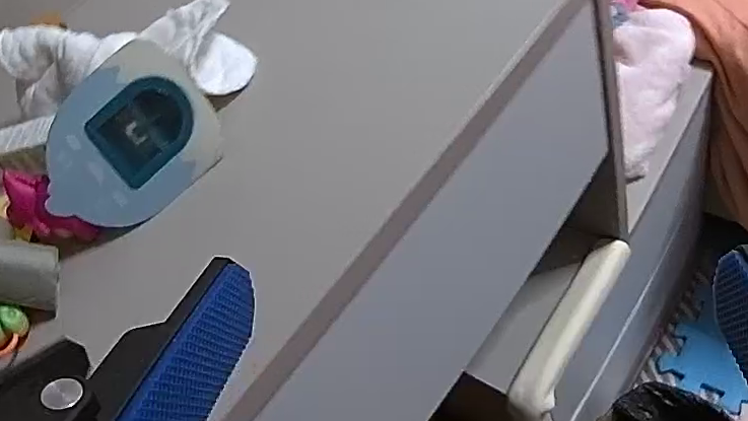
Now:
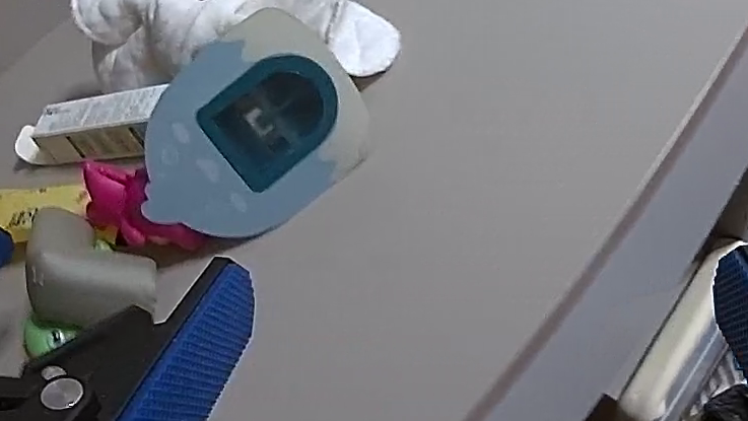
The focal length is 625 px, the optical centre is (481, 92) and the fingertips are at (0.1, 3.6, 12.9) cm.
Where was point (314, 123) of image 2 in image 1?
[177, 131]
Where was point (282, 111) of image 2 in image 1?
[153, 123]
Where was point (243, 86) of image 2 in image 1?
[119, 102]
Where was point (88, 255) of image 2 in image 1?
[6, 243]
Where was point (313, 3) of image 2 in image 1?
[184, 36]
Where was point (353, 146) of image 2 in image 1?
[210, 149]
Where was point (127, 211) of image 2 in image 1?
[36, 209]
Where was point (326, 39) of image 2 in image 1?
[188, 64]
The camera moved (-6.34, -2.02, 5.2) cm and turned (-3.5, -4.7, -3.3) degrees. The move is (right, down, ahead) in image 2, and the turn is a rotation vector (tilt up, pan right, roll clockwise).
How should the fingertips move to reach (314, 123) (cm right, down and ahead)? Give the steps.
Same point in image 1: (177, 131)
Lens distortion: too large to triangulate
Depth by eye ≈ 26.2 cm
Right of the camera ≈ -7.2 cm
Down from the camera ≈ 1.4 cm
Offset = (right, down, depth) − fingertips = (-7.2, 1.4, 26.2) − (0.1, 3.6, 12.9) = (-7.3, -2.2, 13.3) cm
Between the fingers? no
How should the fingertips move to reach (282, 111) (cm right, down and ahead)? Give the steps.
Same point in image 1: (153, 123)
Lens distortion: too large to triangulate
Depth by eye ≈ 25.6 cm
Right of the camera ≈ -8.5 cm
Down from the camera ≈ 0.8 cm
Offset = (right, down, depth) − fingertips = (-8.5, 0.8, 25.6) − (0.1, 3.6, 12.9) = (-8.6, -2.8, 12.7) cm
Between the fingers? no
